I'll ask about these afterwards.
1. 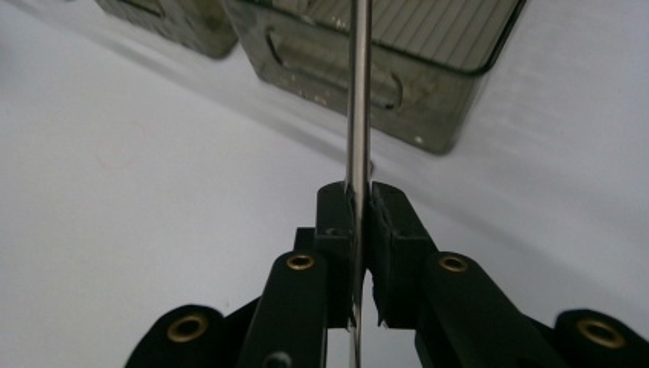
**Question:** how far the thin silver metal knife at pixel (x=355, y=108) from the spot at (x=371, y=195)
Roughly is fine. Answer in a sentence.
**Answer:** The spot at (x=371, y=195) lies at a distance from the thin silver metal knife at pixel (x=355, y=108) of about 1 in.

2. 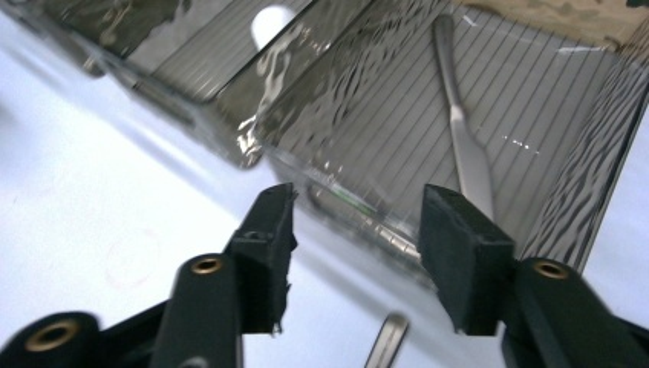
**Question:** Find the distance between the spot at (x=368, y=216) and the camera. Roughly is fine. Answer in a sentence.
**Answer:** The distance from the camera to the spot at (x=368, y=216) is 6 in.

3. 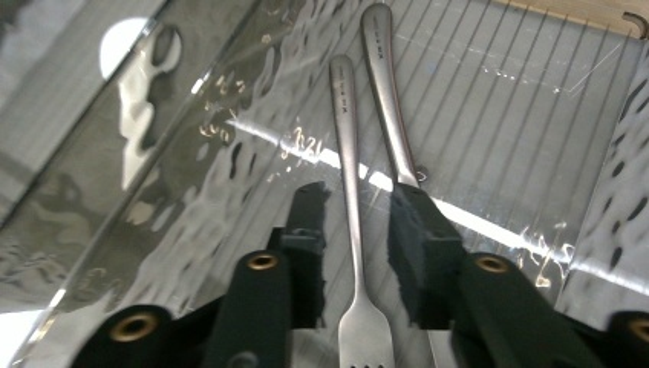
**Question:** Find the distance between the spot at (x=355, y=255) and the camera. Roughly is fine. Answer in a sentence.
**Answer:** Looking through the camera, the spot at (x=355, y=255) is about 6 in away.

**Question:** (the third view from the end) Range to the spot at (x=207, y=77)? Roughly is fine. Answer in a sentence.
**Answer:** The spot at (x=207, y=77) appears at a camera distance of 10 in.

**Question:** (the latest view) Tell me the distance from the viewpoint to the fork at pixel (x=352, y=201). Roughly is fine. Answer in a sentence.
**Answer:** The distance between the lens and the fork at pixel (x=352, y=201) is 6 in.

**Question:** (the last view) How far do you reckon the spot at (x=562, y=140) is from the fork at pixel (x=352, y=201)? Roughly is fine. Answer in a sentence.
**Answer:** In the real scene, the spot at (x=562, y=140) and the fork at pixel (x=352, y=201) are separated by 4 in, point to point.

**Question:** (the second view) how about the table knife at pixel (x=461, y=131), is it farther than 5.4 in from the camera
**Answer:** Yes.

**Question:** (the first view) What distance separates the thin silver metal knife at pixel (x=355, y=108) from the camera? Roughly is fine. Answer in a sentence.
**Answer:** The z-distance from the camera to the thin silver metal knife at pixel (x=355, y=108) is 4 in.

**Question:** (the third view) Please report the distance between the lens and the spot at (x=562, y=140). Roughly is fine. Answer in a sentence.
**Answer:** The z-distance from the camera to the spot at (x=562, y=140) is 6 in.

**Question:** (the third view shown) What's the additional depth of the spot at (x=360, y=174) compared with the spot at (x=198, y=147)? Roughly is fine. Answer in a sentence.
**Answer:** Seen from the camera, the spot at (x=360, y=174) lies further off than the spot at (x=198, y=147) by about 2 in.

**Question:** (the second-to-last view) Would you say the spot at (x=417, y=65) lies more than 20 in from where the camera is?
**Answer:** No.

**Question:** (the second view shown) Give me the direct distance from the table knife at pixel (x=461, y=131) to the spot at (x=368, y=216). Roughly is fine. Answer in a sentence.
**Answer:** The distance of the table knife at pixel (x=461, y=131) from the spot at (x=368, y=216) is about 5 in.

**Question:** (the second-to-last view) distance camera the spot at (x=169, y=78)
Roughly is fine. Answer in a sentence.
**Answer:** The scene depth at the spot at (x=169, y=78) is 12 in.

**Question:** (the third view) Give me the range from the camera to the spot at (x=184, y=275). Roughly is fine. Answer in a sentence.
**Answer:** The scene depth at the spot at (x=184, y=275) is 6 in.

